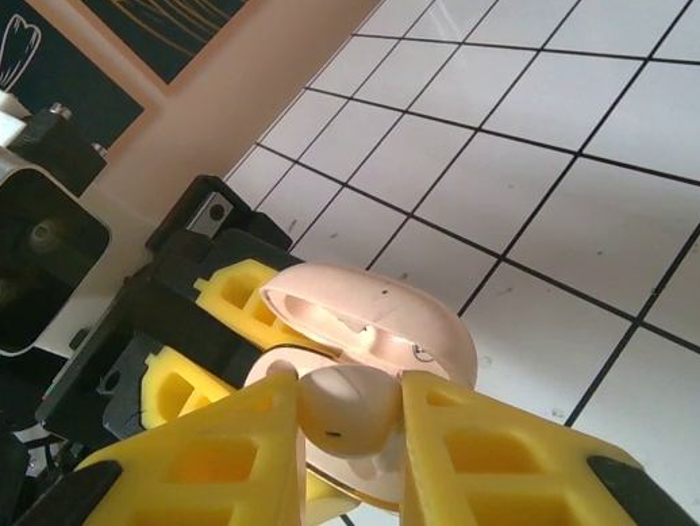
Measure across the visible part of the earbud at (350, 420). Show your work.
Actual span ≈ 1.5 cm
Endpoints: (350, 365), (350, 459)
Apparent span = 459 - 365 = 94 px
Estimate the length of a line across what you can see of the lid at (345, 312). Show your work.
Actual span ≈ 5.0 cm
Endpoints: (260, 289), (475, 349)
Apparent span = sqrt((475 - 260)^2 + (349 - 289)^2) = 223 px
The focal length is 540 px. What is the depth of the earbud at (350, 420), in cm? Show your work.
Distance = focal length * actual span / apparent span = 540 * 1.5 / 94 = 8.6 cm
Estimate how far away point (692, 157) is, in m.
0.347
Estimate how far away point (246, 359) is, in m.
0.176
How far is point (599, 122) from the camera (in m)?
0.407
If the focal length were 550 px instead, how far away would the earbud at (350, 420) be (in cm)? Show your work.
Distance = focal length * actual span / apparent span = 550 * 1.5 / 94 = 8.8 cm
